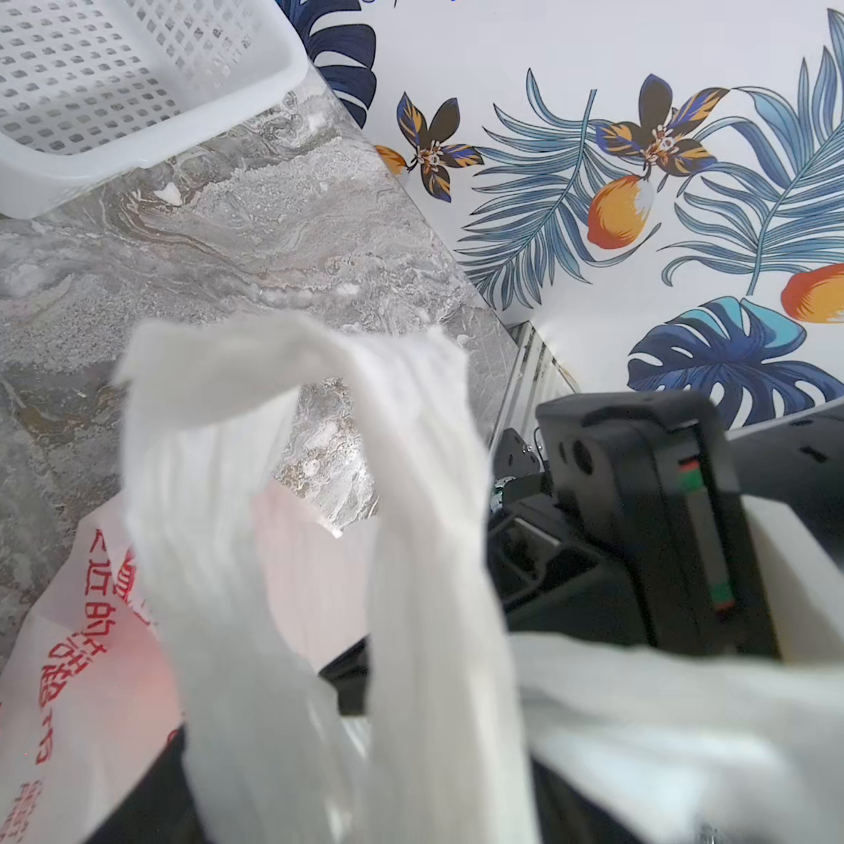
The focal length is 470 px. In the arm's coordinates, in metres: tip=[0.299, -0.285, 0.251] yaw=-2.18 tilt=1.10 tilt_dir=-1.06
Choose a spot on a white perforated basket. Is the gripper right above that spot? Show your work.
White perforated basket: pixel (53, 95)
Spot straight below the gripper: (97, 656)
Offset right in the picture ≈ -0.110 m
Offset up in the picture ≈ 0.329 m
Picture right, in the arm's axes = (cos(yaw), sin(yaw)) = (cos(-2.18), sin(-2.18)) = (-0.572, -0.820)
Picture up, in the arm's axes = (-sin(yaw), cos(yaw)) = (0.820, -0.572)
Move = offset right × picture right + offset up × picture up = -0.110 × (-0.572, -0.820) + 0.329 × (0.820, -0.572) = (0.333, -0.098) m
Goal = tip + move = (0.299, -0.285) + (0.333, -0.098) = (0.632, -0.383) m
Distance to move = √(0.333² + (-0.098)²) = 0.347 m
Lined up (within 0.02 m)? 0.347 ≥ 0.02, so no
